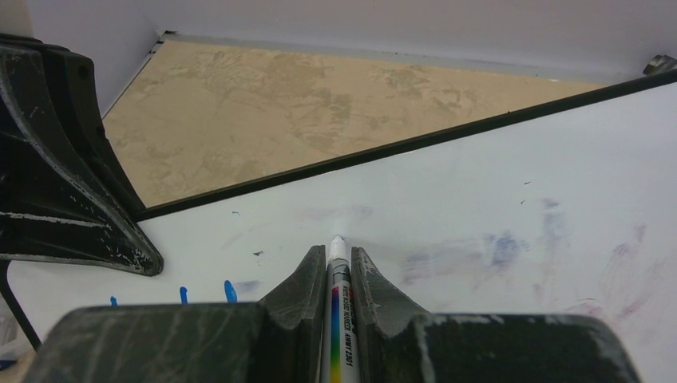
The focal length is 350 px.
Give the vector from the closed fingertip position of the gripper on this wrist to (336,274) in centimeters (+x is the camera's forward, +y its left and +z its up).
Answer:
(-2.4, 0.1, -0.2)

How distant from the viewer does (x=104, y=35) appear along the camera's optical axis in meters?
0.643

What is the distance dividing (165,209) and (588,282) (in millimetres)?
225

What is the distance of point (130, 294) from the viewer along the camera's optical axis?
0.619ft

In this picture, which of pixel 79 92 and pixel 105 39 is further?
pixel 105 39

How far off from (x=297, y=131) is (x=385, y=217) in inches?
13.90

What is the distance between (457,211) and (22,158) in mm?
201

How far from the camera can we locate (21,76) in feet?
0.477

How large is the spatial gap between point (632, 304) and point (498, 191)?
10.7 centimetres

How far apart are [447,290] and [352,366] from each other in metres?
0.107

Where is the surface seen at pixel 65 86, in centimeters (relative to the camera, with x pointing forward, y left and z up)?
(16.4, 13.3, 5.3)

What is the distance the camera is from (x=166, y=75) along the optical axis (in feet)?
2.062

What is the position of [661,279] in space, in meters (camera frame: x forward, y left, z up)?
(0.185, -0.171, -0.045)

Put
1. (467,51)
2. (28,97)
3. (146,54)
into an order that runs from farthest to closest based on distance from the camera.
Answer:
(146,54)
(467,51)
(28,97)

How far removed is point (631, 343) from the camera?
195 mm

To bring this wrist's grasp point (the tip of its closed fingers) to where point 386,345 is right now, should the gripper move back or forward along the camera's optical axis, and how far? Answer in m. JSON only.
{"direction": "back", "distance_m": 0.103}

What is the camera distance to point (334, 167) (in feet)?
0.550

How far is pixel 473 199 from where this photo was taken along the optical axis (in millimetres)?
167

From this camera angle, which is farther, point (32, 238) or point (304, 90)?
point (304, 90)

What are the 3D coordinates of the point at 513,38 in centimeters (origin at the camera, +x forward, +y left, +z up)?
(45.8, -22.6, 21.0)

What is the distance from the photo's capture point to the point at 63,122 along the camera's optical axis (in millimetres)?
166

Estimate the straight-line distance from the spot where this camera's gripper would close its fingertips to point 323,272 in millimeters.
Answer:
34

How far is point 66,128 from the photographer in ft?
0.549

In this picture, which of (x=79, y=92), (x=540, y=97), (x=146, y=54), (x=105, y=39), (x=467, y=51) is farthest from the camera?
(x=146, y=54)

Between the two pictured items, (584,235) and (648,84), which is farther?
(584,235)

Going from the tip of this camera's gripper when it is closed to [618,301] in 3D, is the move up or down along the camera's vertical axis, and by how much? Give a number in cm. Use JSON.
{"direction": "down", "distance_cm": 3.1}

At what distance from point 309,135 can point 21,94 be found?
357 mm
